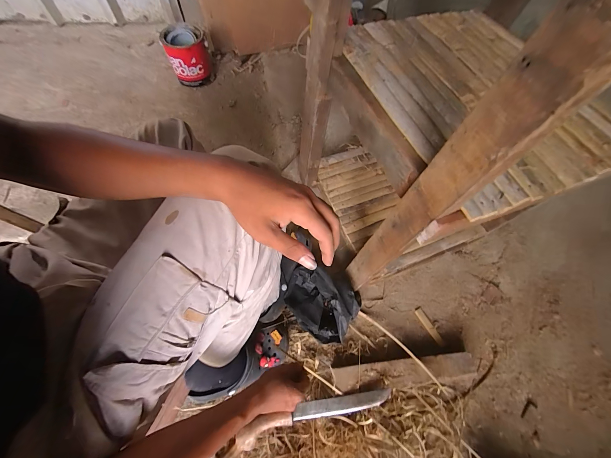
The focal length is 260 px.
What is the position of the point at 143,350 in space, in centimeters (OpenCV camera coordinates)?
(-17.9, 13.5, 28.5)

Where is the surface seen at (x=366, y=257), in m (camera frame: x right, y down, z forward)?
(0.133, 0.062, 0.562)

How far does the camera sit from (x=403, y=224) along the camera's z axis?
1.324 ft

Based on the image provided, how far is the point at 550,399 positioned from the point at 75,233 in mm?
1082

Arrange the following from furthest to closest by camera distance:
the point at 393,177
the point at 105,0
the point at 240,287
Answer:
the point at 105,0, the point at 393,177, the point at 240,287

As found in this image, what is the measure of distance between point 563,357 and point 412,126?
76.6 cm

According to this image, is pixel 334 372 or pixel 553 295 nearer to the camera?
pixel 334 372

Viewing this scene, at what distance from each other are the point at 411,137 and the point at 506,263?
638 millimetres

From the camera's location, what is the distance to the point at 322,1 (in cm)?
39.9

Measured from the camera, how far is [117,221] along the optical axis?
1.501 feet

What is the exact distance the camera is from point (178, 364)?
322 mm

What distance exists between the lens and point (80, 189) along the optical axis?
0.29 m

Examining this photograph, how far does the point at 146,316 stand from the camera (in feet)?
0.92

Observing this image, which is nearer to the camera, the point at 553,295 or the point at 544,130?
the point at 544,130

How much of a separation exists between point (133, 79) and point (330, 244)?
1235 millimetres

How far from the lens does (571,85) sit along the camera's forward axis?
180mm

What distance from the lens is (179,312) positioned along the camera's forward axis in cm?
29.1

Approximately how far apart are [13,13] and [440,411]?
6.911 ft

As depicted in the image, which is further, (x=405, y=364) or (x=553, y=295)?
(x=553, y=295)

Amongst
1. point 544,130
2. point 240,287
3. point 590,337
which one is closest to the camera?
point 544,130

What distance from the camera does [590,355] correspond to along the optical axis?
68.5cm

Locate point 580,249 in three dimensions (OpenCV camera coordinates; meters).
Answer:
(0.856, 0.065, 0.804)

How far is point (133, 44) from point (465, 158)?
4.804 ft
